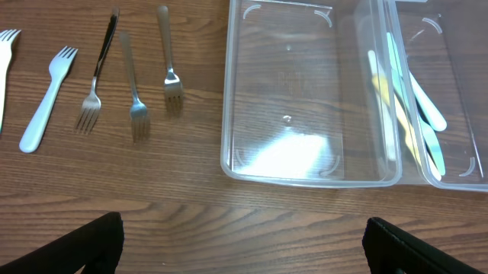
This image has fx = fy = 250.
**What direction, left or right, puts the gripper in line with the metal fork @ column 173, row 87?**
Left.

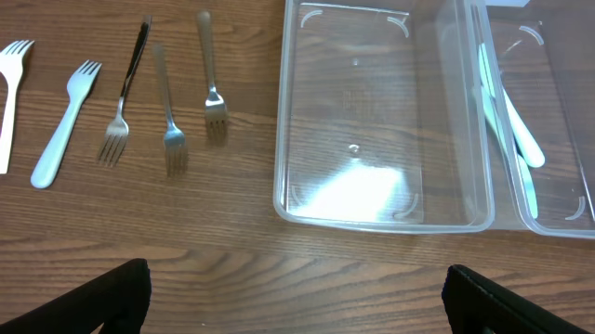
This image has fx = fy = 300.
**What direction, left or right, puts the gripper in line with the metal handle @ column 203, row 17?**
Left.

